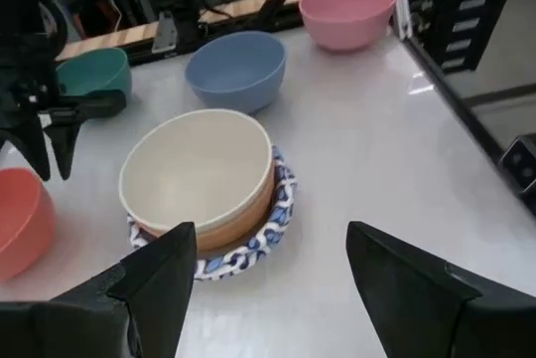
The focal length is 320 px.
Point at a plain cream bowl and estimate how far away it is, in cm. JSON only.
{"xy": [197, 173], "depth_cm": 38.7}
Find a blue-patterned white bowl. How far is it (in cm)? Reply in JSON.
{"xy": [216, 268], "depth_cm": 29.1}
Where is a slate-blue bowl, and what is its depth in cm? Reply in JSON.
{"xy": [234, 71], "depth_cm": 54.1}
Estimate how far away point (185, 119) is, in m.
0.36
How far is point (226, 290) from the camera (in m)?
0.34
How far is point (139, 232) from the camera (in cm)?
33.0
